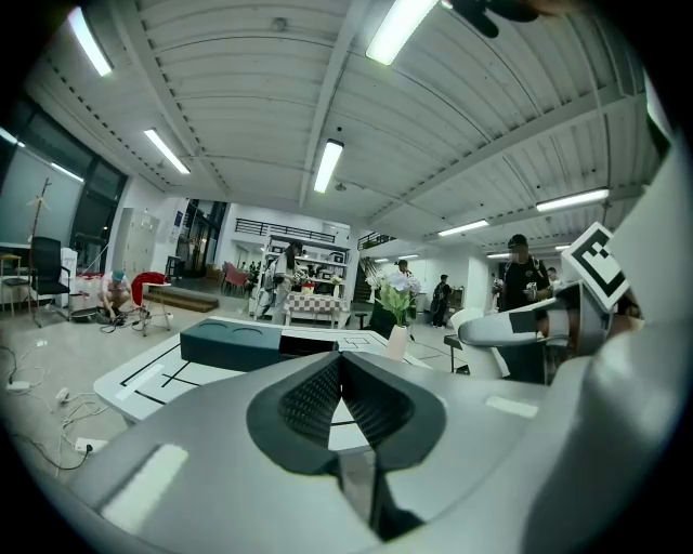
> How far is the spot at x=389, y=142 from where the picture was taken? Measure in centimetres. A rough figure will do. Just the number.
180
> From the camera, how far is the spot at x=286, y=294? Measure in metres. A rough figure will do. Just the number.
2.25
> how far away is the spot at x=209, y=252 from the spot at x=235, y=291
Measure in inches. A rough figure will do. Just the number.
63
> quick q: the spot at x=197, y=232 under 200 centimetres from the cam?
No
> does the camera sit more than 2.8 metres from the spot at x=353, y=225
Yes
